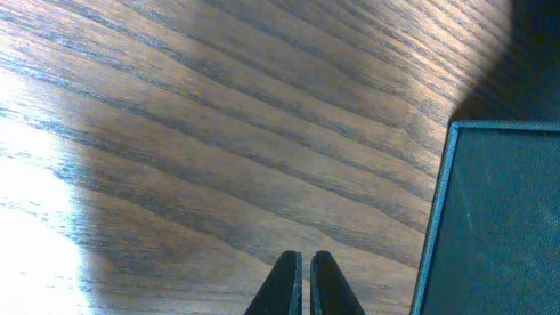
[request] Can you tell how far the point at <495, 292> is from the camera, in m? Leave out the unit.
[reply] 0.128
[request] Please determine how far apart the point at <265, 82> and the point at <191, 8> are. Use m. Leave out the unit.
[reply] 0.032
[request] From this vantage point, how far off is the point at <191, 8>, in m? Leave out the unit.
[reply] 0.112
